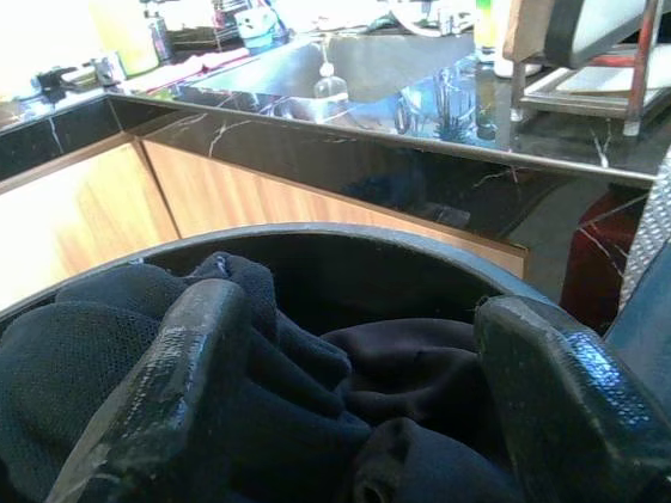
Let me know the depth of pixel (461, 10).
About 0.895 metres from the camera.

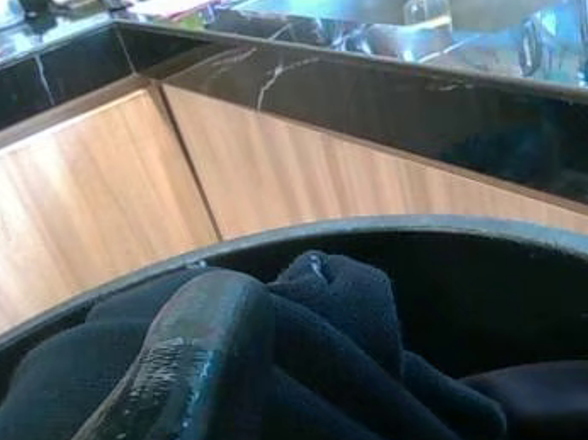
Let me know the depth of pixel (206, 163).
About 1.189 metres from the camera.

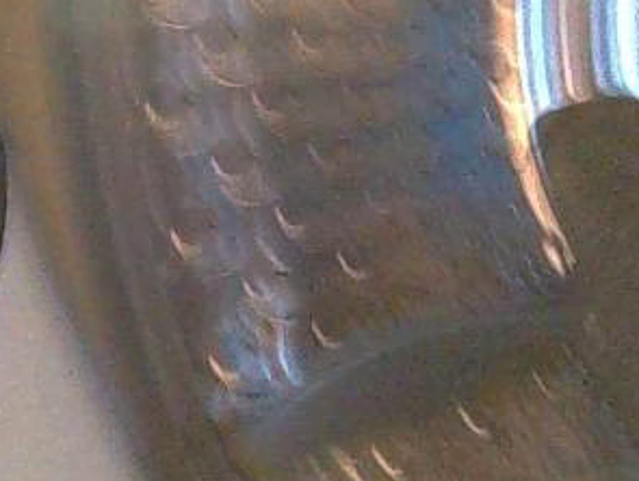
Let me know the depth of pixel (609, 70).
About 0.544 metres from the camera.

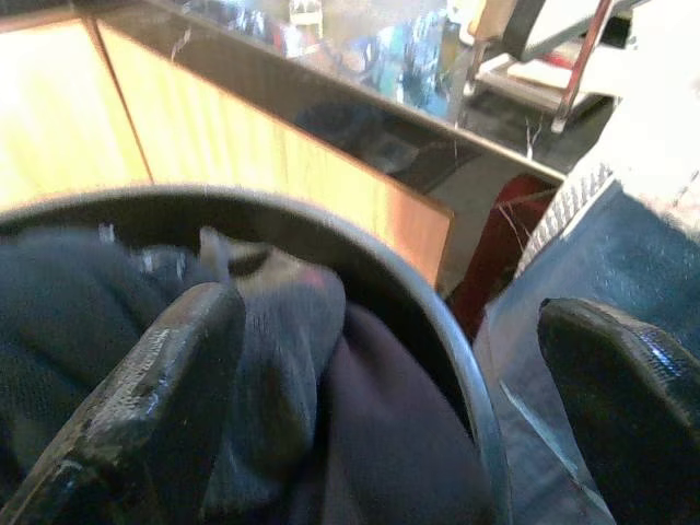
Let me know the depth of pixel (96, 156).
About 1.096 metres from the camera.

